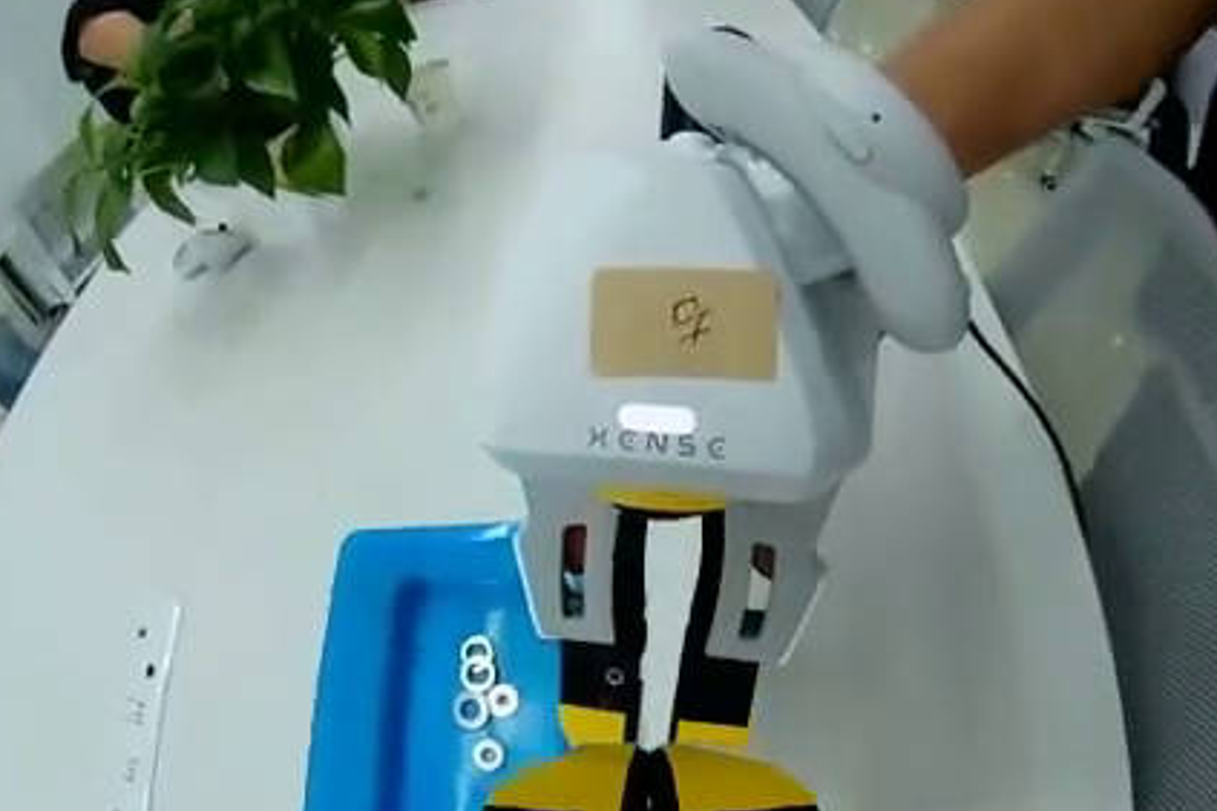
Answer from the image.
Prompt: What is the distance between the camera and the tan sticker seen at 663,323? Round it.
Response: About 0.08 meters.

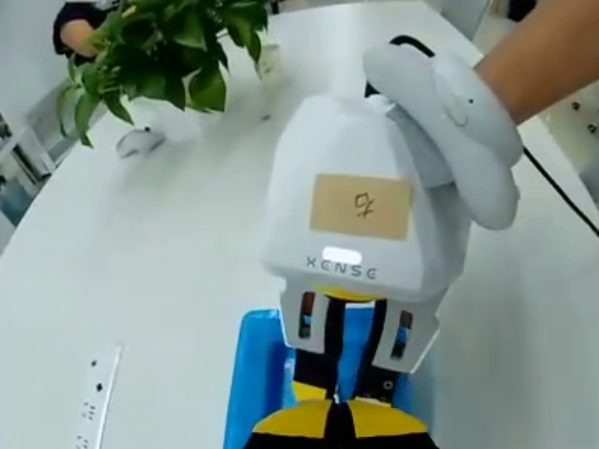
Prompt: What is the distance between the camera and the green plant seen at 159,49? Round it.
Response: About 0.33 meters.

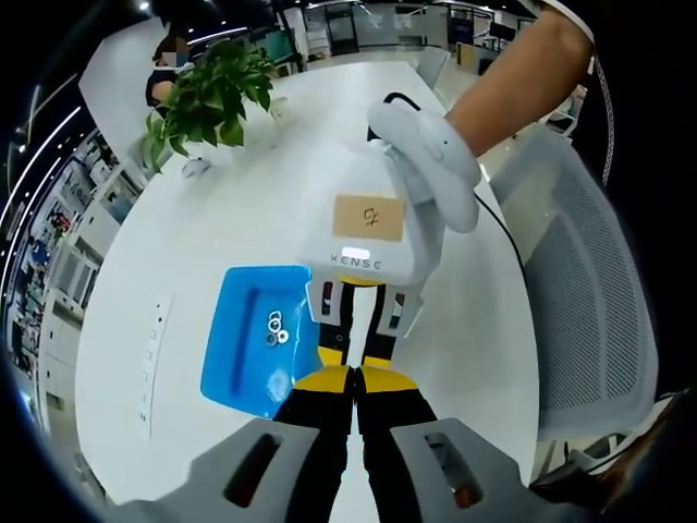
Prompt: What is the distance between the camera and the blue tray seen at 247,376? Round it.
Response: About 0.24 meters.

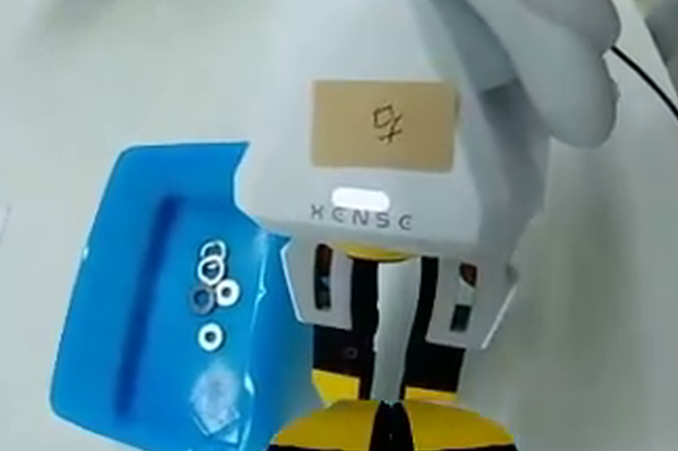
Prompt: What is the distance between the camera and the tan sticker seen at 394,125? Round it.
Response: About 0.08 meters.

